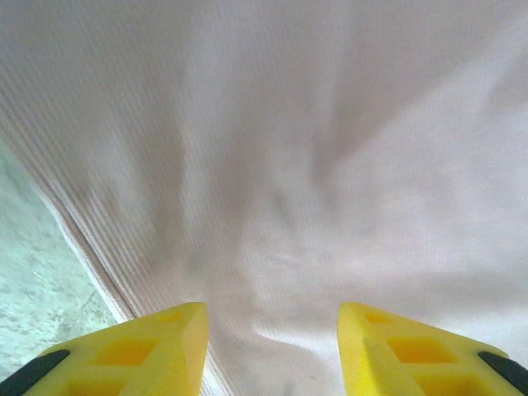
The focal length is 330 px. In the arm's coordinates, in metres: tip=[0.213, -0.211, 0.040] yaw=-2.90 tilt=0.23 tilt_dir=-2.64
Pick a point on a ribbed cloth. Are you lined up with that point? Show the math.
Ribbed cloth: pixel (274, 161)
Where the gripper would land: (255, 267)
Offset right in the picture ~ 0.006 m
Offset up in the picture ~ 0.040 m
Picture right, in the arm's axes = (cos(yaw), sin(yaw)) = (cos(-2.90), sin(-2.90)) = (-0.971, -0.239)
Picture up, in the arm's axes = (-sin(yaw), cos(yaw)) = (0.239, -0.971)
Move = offset right * picture right + offset up * picture up = 0.006 * (-0.971, -0.239) + 0.040 * (0.239, -0.971) = (0.004, -0.040) m
New position = tip + move = (0.213, -0.211) + (0.004, -0.040) = (0.217, -0.251) m
Length of the move = sqrt(0.004**2 + (-0.040)**2) = 0.040 m
Lined up (within 0.02 m)? 0.040 >= 0.02, so no
